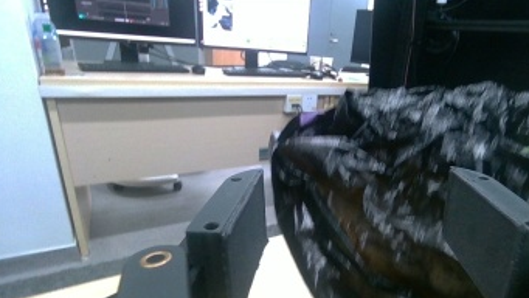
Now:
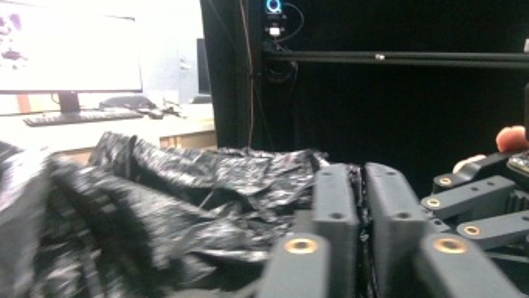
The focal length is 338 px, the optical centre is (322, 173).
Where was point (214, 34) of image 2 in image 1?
[384, 2]
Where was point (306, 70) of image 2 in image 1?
[468, 41]
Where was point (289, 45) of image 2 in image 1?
[455, 14]
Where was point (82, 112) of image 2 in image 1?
[260, 68]
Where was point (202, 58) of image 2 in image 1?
[360, 27]
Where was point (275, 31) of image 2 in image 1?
[442, 0]
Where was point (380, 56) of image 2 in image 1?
out of view
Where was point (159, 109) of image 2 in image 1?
[319, 71]
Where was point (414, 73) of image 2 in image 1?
out of view
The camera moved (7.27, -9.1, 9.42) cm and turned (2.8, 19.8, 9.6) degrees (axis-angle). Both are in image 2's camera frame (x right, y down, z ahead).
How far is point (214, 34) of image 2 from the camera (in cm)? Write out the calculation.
Same point in image 1: (384, 2)
Lens distortion: small
With the camera's turn undone = (384, 2) rotated by (-2.8, -19.8, -9.6) degrees = (239, 23)
Shift in x = 239 - 214 = 25 px
Pixels from centre = 239 - 322 = -83 px
Depth = (focal length * move right - pixels from centre * move ahead) / shift = (338 * 7.27 - (-83) * 9.42) / 25 = (2457.26 - (-781.86)) / 25 = 3239.12 / 25 = 129.6 cm
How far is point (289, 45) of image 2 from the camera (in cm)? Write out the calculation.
Same point in image 1: (455, 14)
Lens distortion: small
With the camera's turn undone = (455, 14) rotated by (-2.8, -19.8, -9.6) degrees = (307, 33)
Shift in x = 307 - 289 = 18 px
Pixels from centre = 307 - 322 = -15 px
Depth = (focal length * move right - pixels from centre * move ahead) / shift = (338 * 7.27 - (-15) * 9.42) / 18 = (2457.26 - (-141.3)) / 18 = 2598.56 / 18 = 144.4 cm
